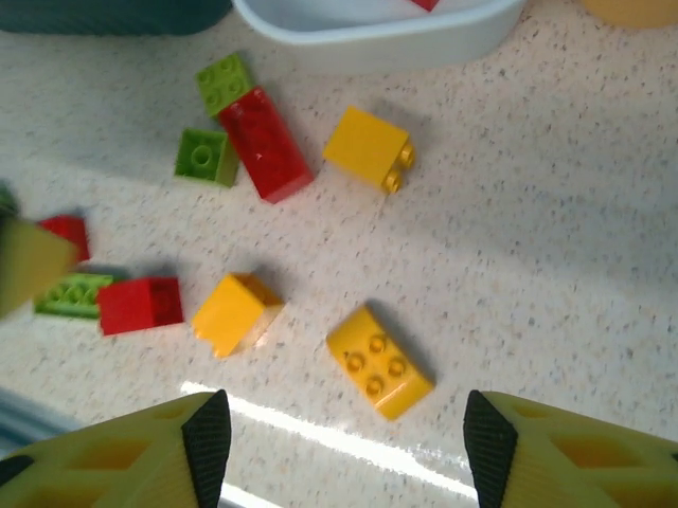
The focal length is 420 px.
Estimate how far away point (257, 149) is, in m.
0.248
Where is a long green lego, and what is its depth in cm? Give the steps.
Position in the image: (71, 298)
Opposite edges: (72, 316), (76, 273)
Span in the image = sqrt((76 - 72)^2 + (316 - 273)^2) = 43 px
Actual span ≈ 3.1 cm
Depth = focal length * actual span / span in the image = 420 * 3.1 / 43 = 30.3 cm
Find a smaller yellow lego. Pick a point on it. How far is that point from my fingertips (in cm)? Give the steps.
Where the fingertips would meet: pixel (346, 412), depth ≈ 9.3 cm
Smaller yellow lego: pixel (236, 314), depth ≈ 23.5 cm
Ahead = object depth - fingertip depth = 23.5 - 9.3 = 14.2 cm
Right of the fingertips ≈ -6.0 cm
Down from the fingertips ≈ -0.2 cm
Straight-line distance = sqrt(ahead^2 + right^2 + down^2) = sqrt(14.2^2 + (-6.0)^2 + (-0.2)^2) = 15.4 cm
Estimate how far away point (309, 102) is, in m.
0.266
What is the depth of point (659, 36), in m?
0.222
